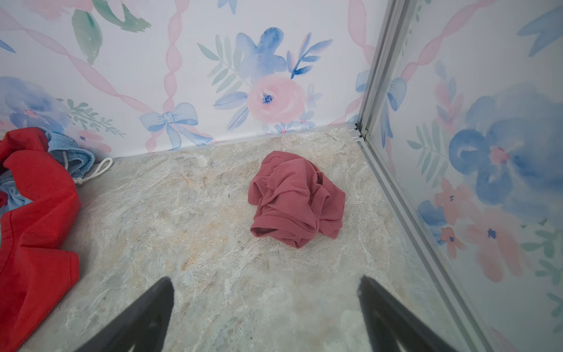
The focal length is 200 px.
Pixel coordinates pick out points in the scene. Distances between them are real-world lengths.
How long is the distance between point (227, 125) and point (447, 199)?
0.484 metres

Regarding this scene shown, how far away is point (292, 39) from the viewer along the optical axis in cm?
40.1

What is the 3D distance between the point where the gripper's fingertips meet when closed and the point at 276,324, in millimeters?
237

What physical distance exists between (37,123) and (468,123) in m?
0.870

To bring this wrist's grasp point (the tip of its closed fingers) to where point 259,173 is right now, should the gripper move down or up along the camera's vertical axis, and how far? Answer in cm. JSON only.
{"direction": "up", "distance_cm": 5.4}

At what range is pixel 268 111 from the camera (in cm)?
51.0

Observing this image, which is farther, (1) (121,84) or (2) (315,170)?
(1) (121,84)

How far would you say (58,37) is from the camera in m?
0.368

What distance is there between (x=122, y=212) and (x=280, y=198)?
0.352m

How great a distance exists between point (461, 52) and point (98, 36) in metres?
0.604

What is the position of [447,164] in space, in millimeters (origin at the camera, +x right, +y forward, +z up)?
(297, 325, 17)

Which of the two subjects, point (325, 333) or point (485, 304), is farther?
point (485, 304)

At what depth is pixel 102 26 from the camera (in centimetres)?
36.2

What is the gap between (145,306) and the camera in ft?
0.242

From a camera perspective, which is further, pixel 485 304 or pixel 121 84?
pixel 121 84

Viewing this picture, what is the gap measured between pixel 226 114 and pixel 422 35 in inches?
16.37

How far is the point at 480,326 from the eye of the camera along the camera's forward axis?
289 mm

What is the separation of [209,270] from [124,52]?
1.402 ft

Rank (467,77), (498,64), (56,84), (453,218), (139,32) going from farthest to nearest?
1. (56,84)
2. (139,32)
3. (453,218)
4. (467,77)
5. (498,64)

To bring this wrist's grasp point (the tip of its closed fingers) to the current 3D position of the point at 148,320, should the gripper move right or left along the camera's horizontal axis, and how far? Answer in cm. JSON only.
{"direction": "left", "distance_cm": 4.4}

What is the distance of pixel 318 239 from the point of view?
34.8cm

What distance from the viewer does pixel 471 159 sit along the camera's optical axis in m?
0.283

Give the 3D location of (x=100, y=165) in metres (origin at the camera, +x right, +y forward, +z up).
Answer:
(-0.440, 0.522, 0.024)

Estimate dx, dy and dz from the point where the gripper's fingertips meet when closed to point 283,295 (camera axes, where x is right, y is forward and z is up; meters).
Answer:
(0.025, 0.207, -0.121)

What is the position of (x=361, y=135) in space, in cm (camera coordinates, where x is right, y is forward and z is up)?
(24.9, 52.1, 9.9)

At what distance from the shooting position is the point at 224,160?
1.609ft

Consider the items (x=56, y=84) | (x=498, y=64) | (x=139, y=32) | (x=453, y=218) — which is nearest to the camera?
(x=498, y=64)
